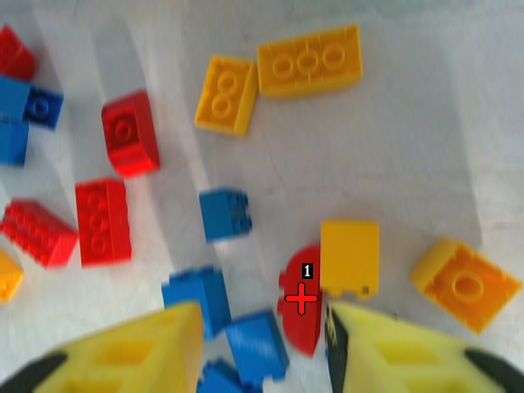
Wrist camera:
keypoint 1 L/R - Right
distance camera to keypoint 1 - 186 mm
